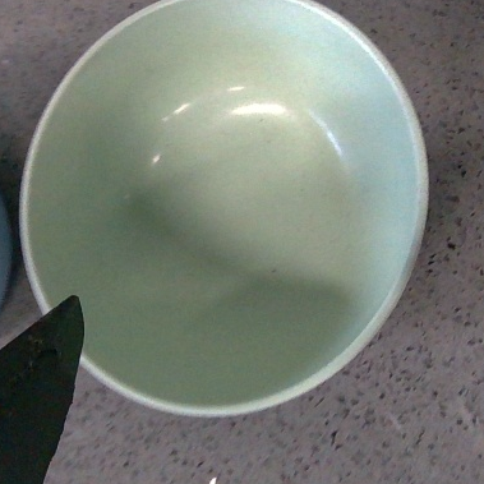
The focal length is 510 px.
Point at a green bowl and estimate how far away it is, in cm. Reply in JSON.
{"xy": [225, 183], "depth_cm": 21.2}
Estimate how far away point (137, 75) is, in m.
0.186
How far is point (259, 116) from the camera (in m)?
0.206
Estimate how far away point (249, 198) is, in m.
0.209
